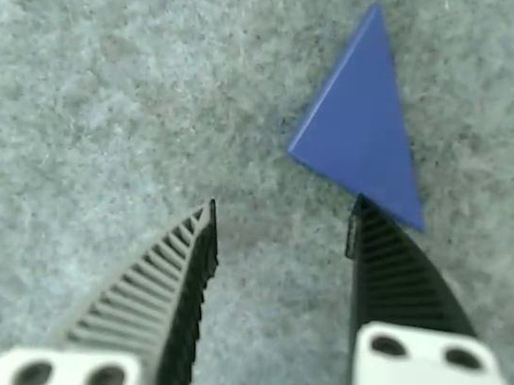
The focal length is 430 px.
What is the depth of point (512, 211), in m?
0.138
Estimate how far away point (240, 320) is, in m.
0.136
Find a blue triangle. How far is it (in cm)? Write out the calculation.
Position in the image: (352, 136)
Endpoints: (293, 138), (402, 116)
Apparent size = √((402 − 293)² + (138 − 116)²) = 111 px
Physical size ≈ 3.2 cm
Depth = focal length × physical size / apparent size = 430 × 3.2 / 111 = 12.4 cm
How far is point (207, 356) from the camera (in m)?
0.137
